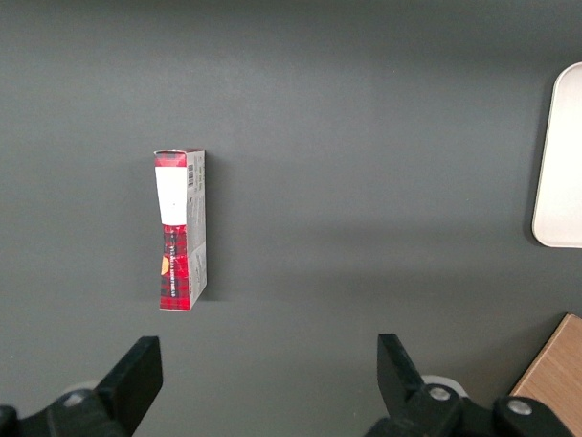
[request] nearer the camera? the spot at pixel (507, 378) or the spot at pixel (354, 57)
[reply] spot at pixel (354, 57)
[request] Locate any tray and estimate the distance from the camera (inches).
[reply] (568, 156), 20.7 inches
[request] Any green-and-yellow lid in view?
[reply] nope
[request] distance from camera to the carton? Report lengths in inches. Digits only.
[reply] 17.7
